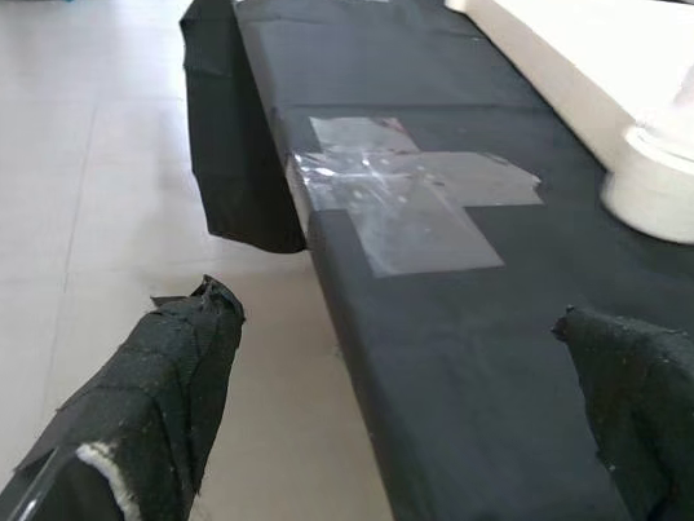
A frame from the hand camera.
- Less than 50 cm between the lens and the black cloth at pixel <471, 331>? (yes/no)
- Yes.
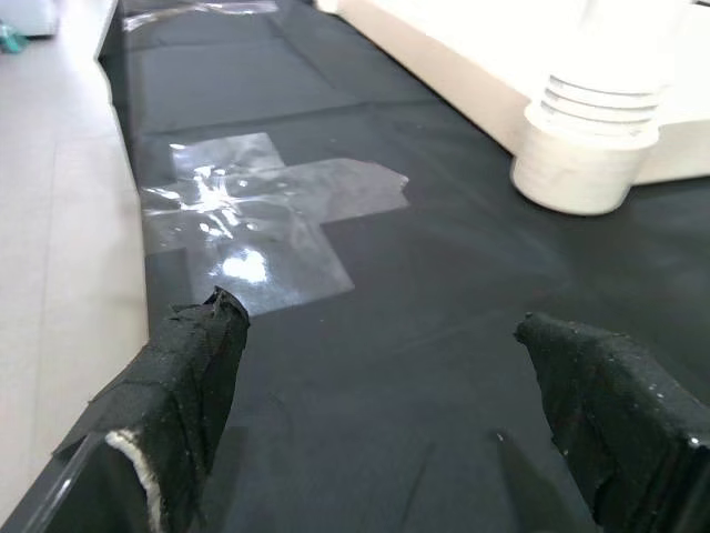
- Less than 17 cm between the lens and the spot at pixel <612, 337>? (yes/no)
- Yes.
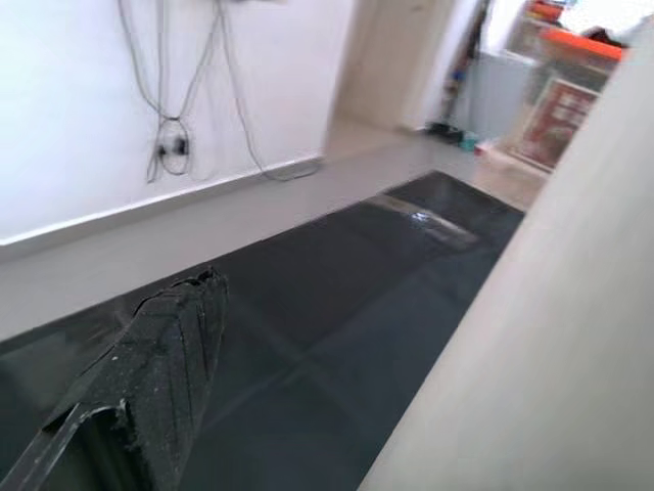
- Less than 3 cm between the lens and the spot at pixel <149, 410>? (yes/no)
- No.
